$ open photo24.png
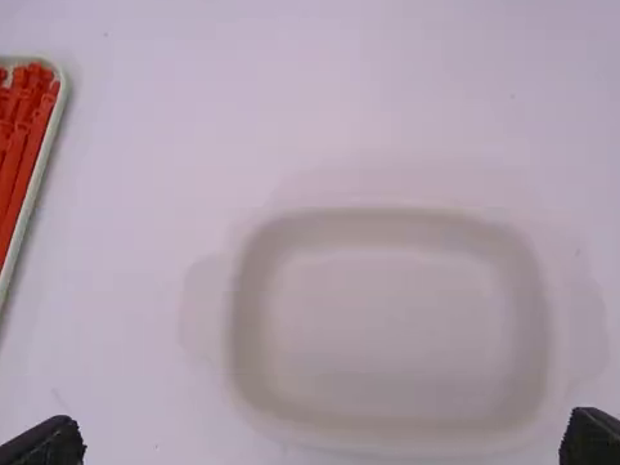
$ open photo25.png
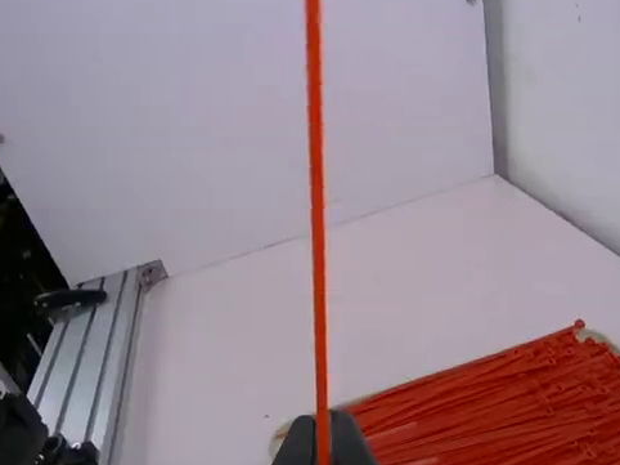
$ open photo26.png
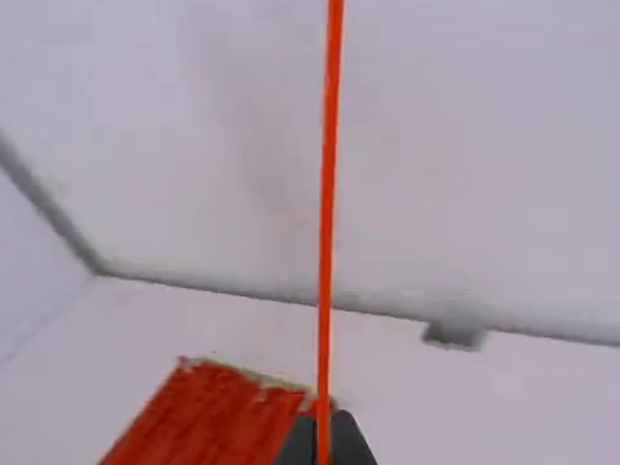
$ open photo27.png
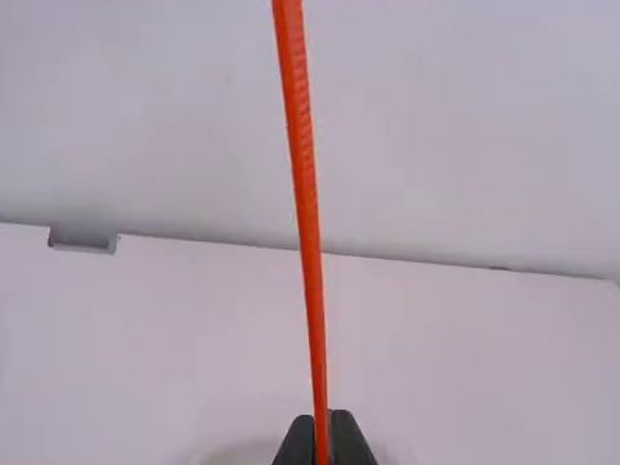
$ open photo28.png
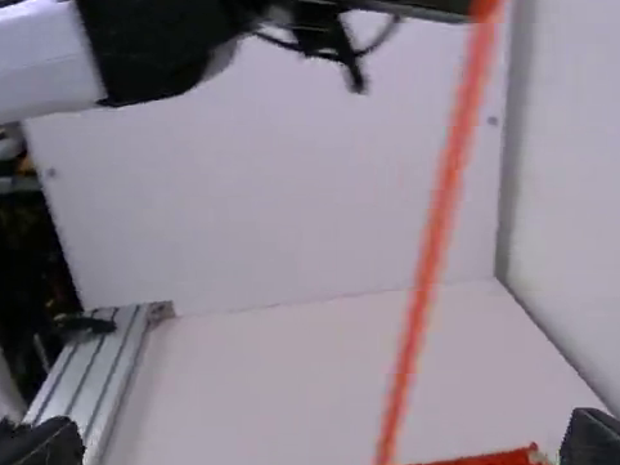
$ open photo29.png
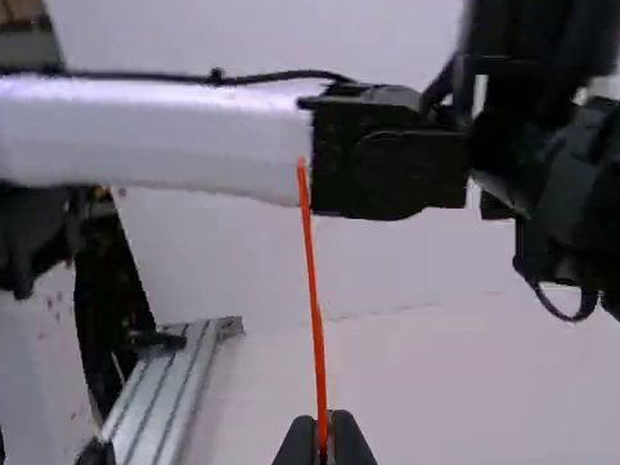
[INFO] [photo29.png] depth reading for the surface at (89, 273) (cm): 183.3
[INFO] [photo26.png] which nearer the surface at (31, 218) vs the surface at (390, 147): surface at (390, 147)
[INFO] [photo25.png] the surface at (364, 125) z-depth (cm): 82.8
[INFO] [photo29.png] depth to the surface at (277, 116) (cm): 24.3
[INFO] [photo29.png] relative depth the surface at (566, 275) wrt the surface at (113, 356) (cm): -158.7
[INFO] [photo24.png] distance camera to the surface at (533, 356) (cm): 28.7
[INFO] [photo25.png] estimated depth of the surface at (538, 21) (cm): 71.8
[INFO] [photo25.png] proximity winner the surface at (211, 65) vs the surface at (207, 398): surface at (207, 398)
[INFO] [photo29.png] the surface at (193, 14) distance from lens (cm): 73.1
